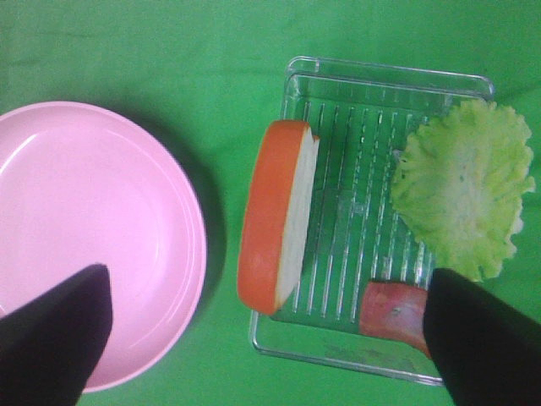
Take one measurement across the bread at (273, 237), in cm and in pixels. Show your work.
Real size ≈ 9.6 cm
Endpoints: (263, 313), (289, 120)
Size in pixels = √((289 − 263)² + (313 − 120)²) = 195 px
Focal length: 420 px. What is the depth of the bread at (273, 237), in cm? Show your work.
Distance from the camera = focal length × real size / size in pixels = 420 × 9.6 / 195 = 20.7 cm
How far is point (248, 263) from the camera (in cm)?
19.8
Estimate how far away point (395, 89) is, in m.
0.318
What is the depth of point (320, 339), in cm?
32.5
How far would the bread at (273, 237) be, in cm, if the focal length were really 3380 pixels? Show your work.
Distance from the camera = focal length × real size / size in pixels = 3380 × 9.6 / 195 = 166.4 cm
